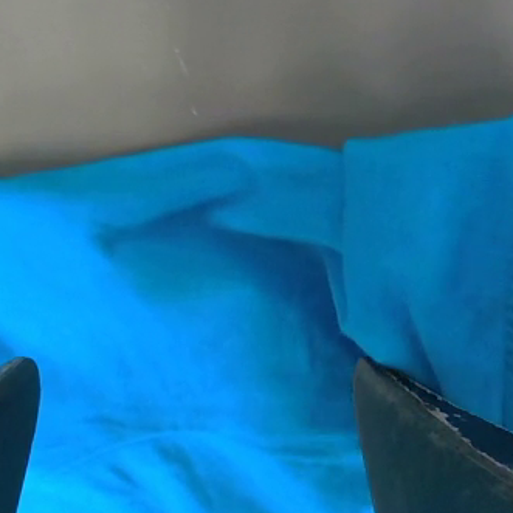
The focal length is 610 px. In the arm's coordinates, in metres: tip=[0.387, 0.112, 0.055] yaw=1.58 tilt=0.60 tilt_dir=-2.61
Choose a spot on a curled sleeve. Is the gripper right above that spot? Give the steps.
Curled sleeve: at (467, 259)
Where the gripper would land: (227, 327)
Error right in the picture ≈ 0.058 m
Error up in the picture ≈ 0.030 m
Picture right, in the arm's axes = (cos(yaw), sin(yaw)) = (cos(1.58), sin(1.58)) = (-0.009, 1.000)
Picture up, in the arm's axes = (-sin(yaw), cos(yaw)) = (-1.000, -0.009)
Move = error right × picture right + error up × picture up = 0.058 × (-0.009, 1.000) + 0.030 × (-1.000, -0.009) = (-0.031, 0.058) m
New position = tip + move = (0.387, 0.112) + (-0.031, 0.058) = (0.356, 0.170) m
Length of the move = √((-0.031)² + 0.058²) = 0.066 m
Lined up (within 0.02 m)? 0.066 ≥ 0.02, so no
